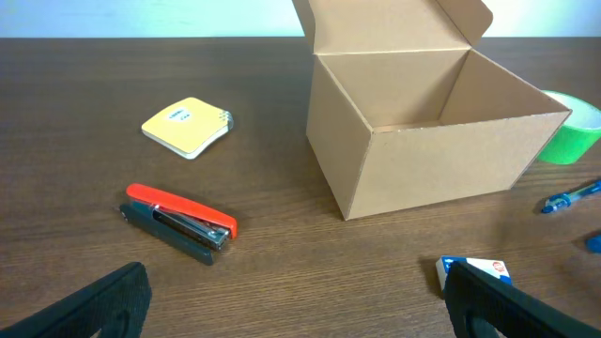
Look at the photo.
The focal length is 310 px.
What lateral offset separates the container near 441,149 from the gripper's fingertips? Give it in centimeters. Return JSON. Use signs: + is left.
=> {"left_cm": -11.5}
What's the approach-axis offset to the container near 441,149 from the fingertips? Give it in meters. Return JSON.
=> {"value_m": 0.159}
